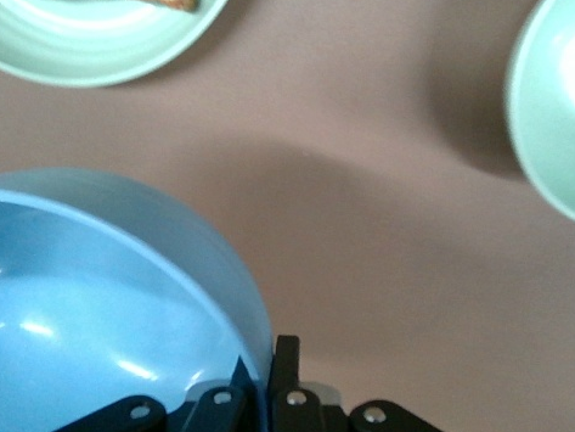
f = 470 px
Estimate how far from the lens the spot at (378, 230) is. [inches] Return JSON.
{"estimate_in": 11.1}
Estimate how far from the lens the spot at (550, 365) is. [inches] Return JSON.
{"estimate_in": 12.1}
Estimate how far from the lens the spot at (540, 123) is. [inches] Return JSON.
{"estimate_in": 8.8}
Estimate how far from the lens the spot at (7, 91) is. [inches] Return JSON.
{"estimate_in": 10.8}
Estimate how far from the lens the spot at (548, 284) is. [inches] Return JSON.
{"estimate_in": 11.2}
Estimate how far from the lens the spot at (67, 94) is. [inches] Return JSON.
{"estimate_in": 10.7}
